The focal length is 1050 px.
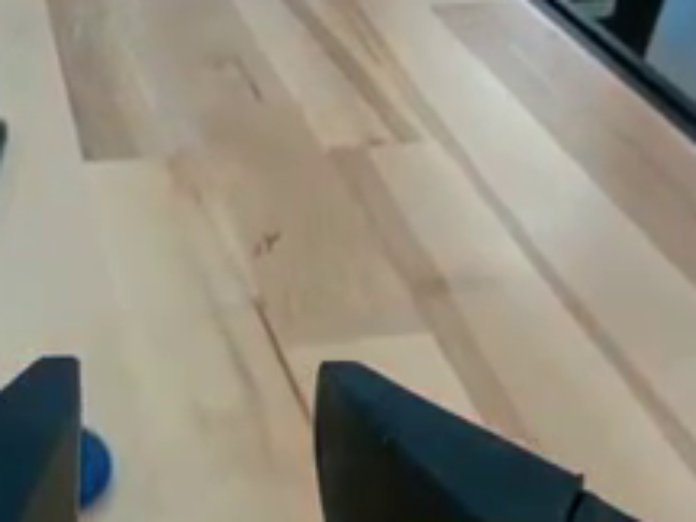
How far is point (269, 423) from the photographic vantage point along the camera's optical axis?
277 mm

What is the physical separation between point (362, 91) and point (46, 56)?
13.3 centimetres

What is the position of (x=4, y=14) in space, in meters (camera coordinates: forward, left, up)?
(0.455, 0.156, 0.113)

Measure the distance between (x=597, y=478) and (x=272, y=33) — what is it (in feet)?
0.853

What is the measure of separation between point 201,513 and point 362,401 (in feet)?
0.541

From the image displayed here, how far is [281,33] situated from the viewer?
467 mm

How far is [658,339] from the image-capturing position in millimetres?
327

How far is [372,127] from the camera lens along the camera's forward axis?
40.8 centimetres

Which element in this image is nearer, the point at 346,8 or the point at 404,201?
the point at 404,201

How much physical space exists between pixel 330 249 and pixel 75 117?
0.390ft

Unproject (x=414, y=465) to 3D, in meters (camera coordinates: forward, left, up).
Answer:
(0.083, -0.004, -0.015)

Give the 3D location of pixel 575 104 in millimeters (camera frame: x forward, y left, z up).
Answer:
(439, -85, 62)

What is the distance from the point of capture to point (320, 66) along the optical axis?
444 millimetres

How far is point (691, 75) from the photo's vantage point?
7.166 feet

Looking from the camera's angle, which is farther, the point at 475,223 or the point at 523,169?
the point at 523,169

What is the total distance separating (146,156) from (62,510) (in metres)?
0.296

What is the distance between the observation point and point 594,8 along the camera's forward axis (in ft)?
2.566

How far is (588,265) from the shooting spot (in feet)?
1.155

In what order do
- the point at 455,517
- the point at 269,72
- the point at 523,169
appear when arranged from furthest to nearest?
the point at 269,72 → the point at 523,169 → the point at 455,517

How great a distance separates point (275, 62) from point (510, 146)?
104 mm

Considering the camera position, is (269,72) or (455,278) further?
(269,72)

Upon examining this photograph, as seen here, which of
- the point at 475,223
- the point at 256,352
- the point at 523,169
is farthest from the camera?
the point at 523,169

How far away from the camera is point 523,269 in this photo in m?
0.346
